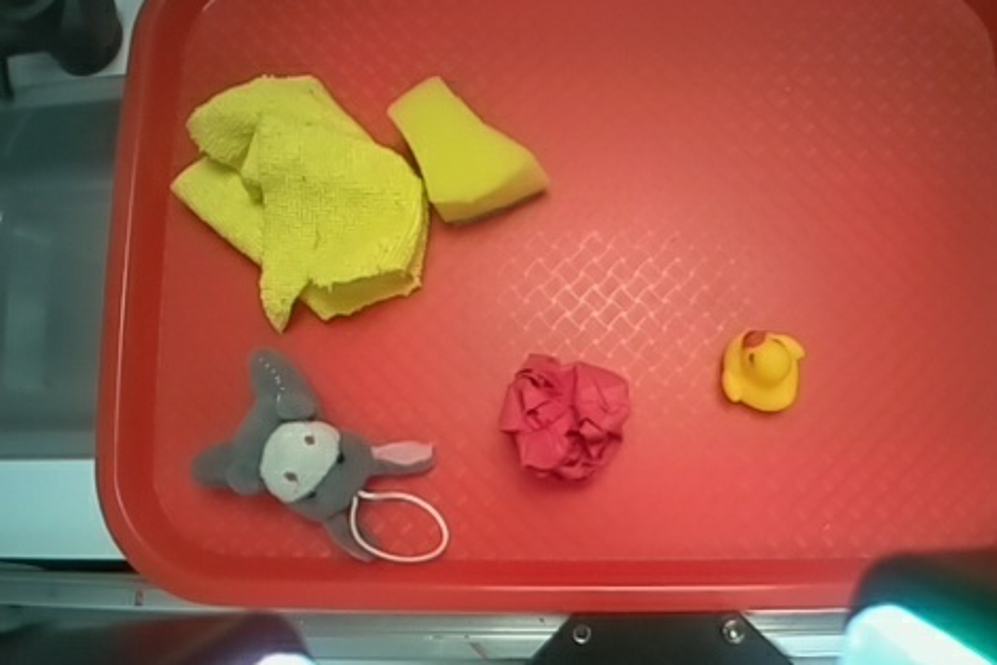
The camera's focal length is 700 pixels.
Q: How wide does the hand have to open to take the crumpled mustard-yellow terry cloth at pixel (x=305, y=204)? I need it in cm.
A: It measures about 10.0 centimeters.
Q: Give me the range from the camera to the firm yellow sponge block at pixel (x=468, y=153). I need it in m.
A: I'd say 0.268 meters.
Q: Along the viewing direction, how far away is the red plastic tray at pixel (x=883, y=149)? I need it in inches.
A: The depth is 11.9 inches.
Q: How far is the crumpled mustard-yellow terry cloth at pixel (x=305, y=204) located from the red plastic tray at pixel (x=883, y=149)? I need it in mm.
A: They're about 245 millimeters apart.
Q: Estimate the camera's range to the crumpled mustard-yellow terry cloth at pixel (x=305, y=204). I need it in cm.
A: Around 26.5 centimeters.
